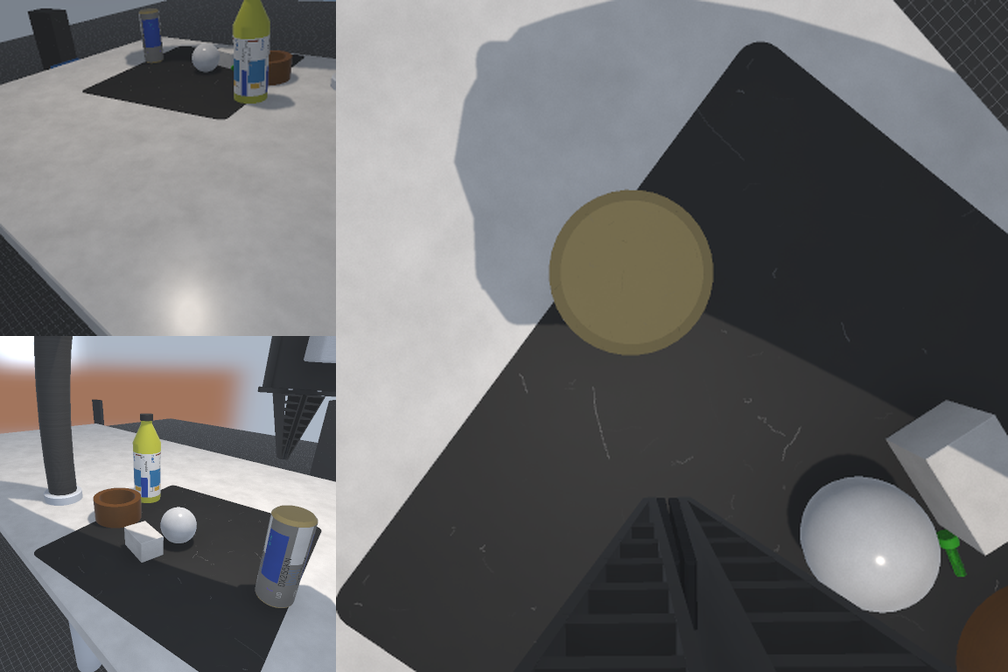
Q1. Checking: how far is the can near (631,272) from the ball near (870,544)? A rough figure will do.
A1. 189 mm

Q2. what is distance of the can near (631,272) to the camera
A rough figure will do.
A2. 158 mm

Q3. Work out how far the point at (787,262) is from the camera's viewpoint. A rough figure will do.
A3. 304 mm

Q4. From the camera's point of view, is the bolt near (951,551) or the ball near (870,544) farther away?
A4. the bolt

